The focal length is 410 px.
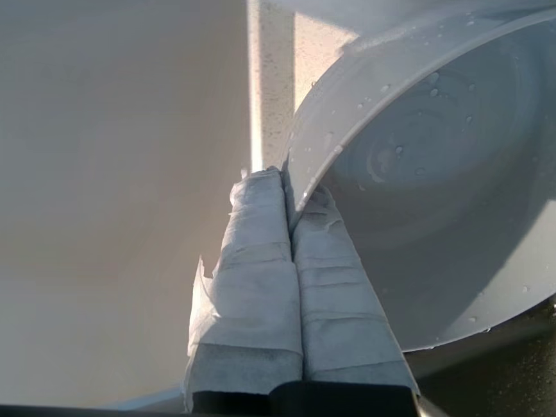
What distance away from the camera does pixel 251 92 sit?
1.423ft

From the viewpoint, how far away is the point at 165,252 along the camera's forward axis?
446mm

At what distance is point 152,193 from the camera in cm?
42.3

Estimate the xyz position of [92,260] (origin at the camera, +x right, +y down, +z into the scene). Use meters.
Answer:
(-0.192, 0.053, 0.409)

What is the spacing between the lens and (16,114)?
0.342 metres

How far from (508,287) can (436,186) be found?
5.3 cm

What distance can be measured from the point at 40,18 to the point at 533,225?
1.261 ft

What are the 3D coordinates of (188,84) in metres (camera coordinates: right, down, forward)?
(-0.091, -0.126, 0.412)

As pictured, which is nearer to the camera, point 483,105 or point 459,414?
point 483,105

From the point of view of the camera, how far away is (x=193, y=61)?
1.339 ft

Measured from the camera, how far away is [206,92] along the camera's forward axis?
1.386 feet

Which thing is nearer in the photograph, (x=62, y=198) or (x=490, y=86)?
(x=490, y=86)

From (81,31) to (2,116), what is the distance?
3.99 inches

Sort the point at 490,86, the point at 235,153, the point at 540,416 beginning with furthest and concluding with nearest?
the point at 235,153 > the point at 540,416 > the point at 490,86

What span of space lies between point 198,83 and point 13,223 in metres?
0.224

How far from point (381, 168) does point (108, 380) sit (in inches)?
16.71

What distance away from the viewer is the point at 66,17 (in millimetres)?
342

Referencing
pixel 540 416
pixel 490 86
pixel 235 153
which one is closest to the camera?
pixel 490 86

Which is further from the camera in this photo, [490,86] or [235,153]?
[235,153]

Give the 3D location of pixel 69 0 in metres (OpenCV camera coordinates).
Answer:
(-0.181, -0.181, 0.341)

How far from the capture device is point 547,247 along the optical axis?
0.587 ft

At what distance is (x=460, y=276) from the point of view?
185mm

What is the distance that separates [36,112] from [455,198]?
1.133ft
